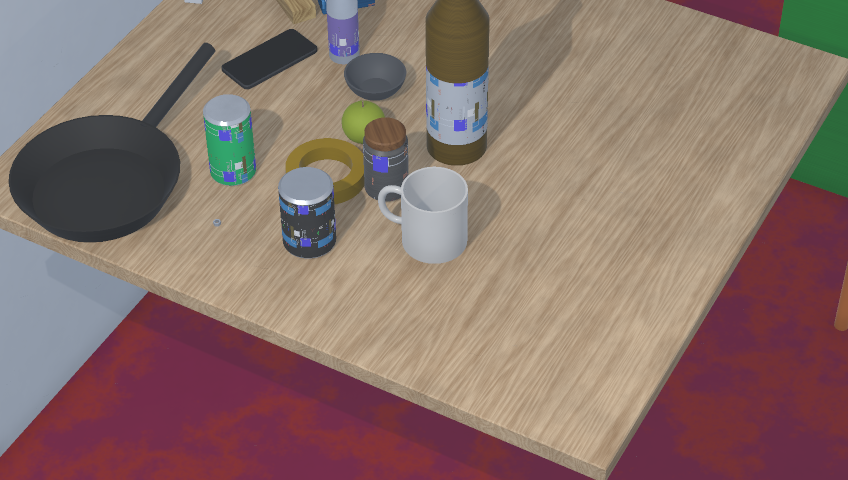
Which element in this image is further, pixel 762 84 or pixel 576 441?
pixel 762 84

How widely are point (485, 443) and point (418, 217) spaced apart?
3.471 ft

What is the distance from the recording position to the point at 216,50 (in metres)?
2.92

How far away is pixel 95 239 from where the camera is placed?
8.574 feet

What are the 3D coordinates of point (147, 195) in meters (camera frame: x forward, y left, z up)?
(2.685, 0.392, 0.063)

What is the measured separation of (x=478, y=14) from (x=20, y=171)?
2.252 ft

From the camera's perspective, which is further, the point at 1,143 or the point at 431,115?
the point at 1,143

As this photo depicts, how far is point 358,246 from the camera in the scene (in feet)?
8.58

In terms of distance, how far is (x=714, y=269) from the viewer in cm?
258.0

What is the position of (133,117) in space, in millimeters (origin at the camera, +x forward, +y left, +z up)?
(2809, 430, 182)

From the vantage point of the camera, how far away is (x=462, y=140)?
2696 millimetres

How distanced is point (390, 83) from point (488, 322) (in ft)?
1.65

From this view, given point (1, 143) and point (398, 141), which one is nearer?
point (398, 141)

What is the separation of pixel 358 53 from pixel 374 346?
592 mm

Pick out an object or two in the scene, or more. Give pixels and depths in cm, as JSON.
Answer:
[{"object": "jar", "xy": [385, 156], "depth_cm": 260.9}]

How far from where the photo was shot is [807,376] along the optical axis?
11.857 feet

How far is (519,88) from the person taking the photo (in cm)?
284.9

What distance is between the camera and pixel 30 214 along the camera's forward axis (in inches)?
103.14
